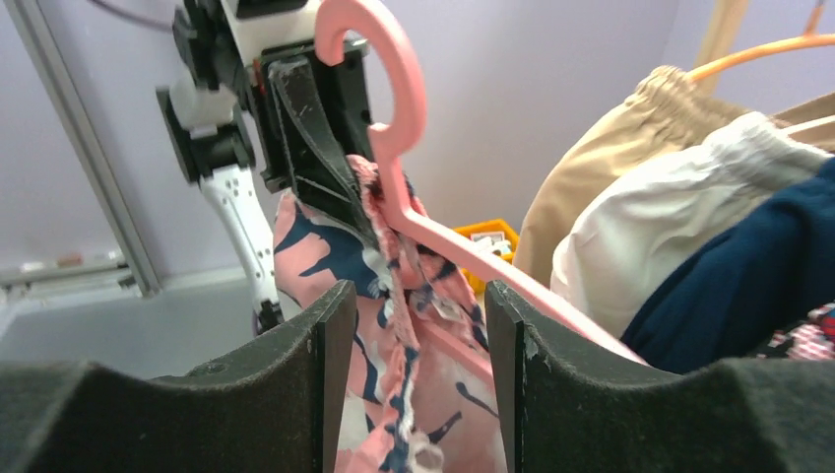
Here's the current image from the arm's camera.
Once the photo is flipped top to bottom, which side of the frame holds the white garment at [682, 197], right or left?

right

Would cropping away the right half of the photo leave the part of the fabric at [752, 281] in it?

no

